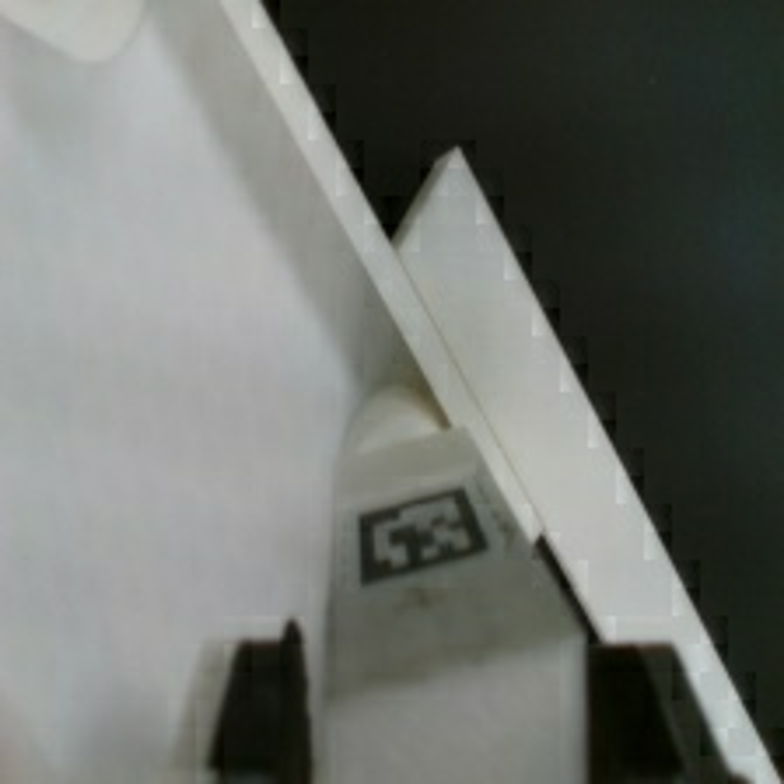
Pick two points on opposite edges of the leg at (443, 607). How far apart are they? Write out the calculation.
Actual span ≈ 2.9 cm
Edges: (330, 607), (565, 607)
Apparent span = 565 − 330 = 235 px
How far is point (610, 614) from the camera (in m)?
0.15
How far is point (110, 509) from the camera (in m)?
0.16
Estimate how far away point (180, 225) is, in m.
0.15
